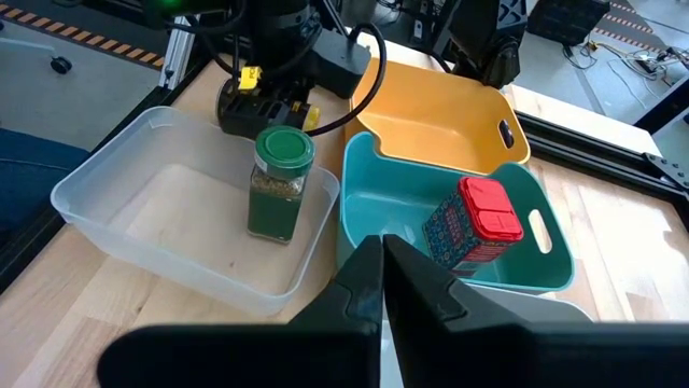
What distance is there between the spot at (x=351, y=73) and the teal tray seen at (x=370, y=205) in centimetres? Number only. 14.4
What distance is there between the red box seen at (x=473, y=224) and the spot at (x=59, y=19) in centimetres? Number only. 214.3
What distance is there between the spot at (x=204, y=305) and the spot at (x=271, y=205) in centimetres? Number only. 9.8
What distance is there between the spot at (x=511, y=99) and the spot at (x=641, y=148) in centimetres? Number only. 23.8
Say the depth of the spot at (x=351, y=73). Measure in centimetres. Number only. 30.6
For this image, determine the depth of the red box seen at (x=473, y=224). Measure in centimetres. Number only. 30.0
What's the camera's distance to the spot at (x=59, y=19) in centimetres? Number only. 163.4
